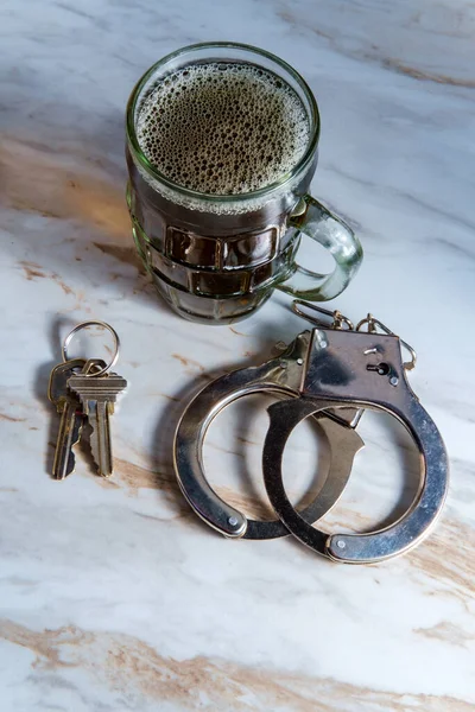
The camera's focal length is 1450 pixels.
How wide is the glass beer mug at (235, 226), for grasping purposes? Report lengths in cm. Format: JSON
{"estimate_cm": 8}
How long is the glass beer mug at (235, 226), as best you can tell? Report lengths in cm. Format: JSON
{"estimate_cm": 11}
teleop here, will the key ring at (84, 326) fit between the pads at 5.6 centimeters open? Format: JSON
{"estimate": true}
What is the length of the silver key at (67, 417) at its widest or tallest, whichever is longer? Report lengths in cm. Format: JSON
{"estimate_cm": 5}
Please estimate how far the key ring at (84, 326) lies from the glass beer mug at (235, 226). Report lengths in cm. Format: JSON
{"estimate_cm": 11}
